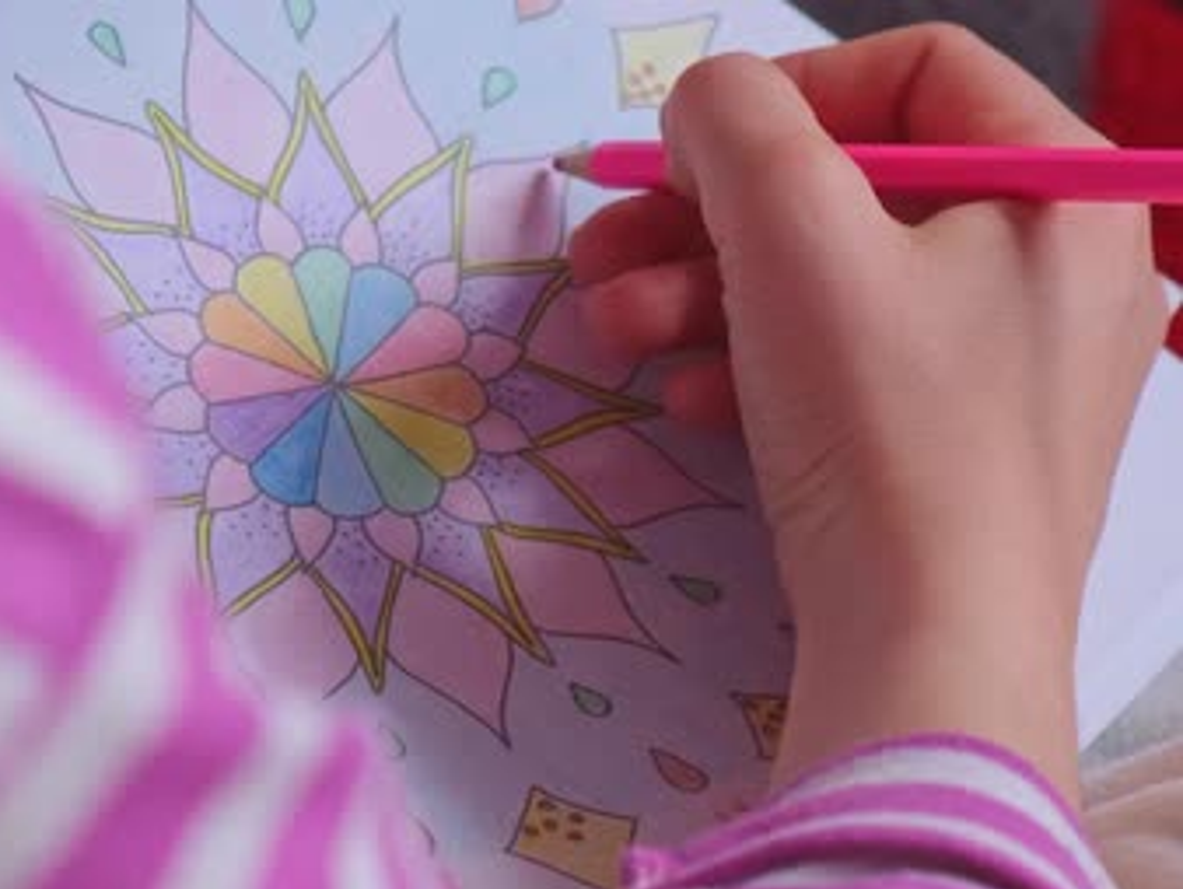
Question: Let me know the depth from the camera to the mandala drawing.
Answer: 57.5 centimeters

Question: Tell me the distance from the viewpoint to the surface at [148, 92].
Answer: 58.5 centimeters

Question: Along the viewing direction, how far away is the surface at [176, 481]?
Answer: 55.8 centimeters

